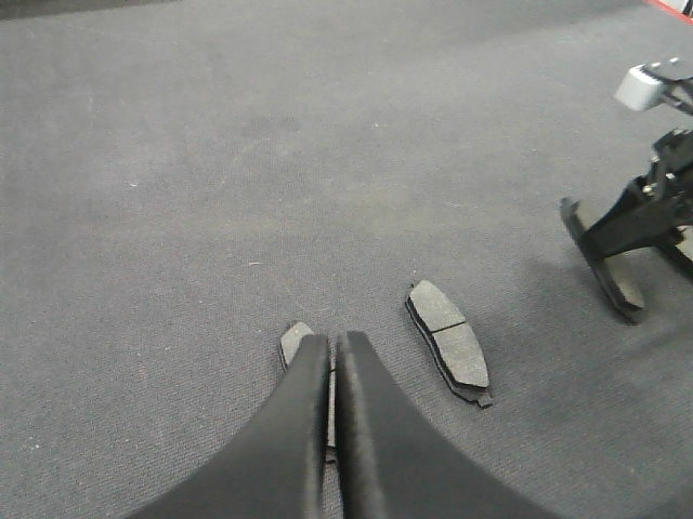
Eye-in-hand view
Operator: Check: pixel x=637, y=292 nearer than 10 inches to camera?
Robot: No.
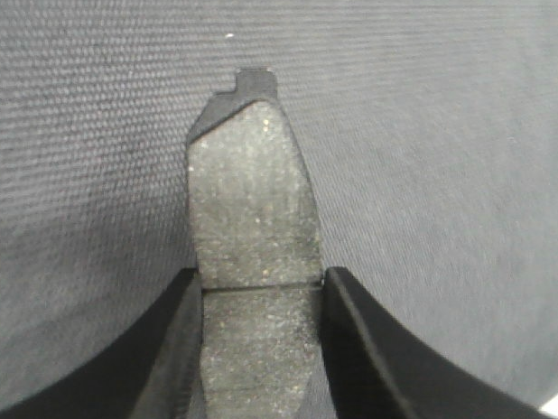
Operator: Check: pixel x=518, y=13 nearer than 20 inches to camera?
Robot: Yes.
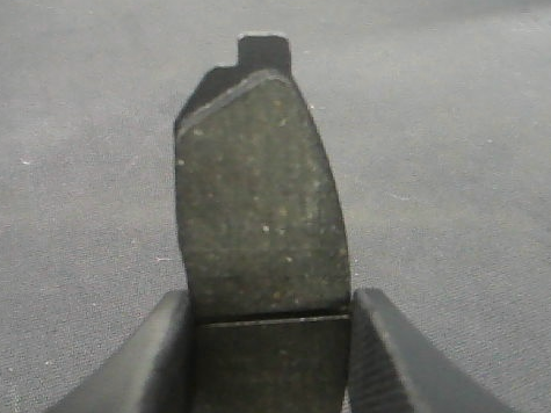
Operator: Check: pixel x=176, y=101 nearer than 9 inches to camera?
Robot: No.
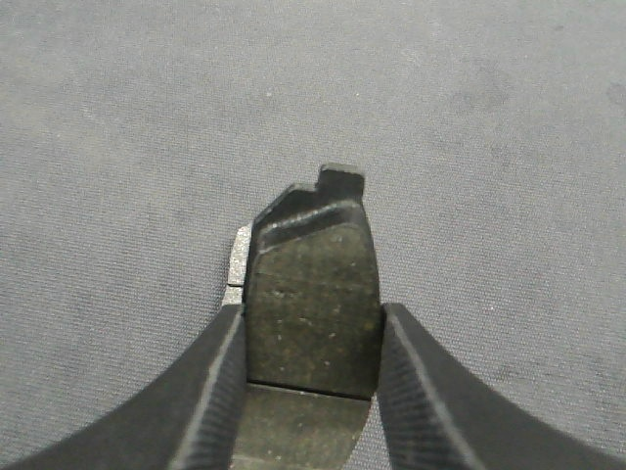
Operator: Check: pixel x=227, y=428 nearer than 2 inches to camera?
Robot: No.
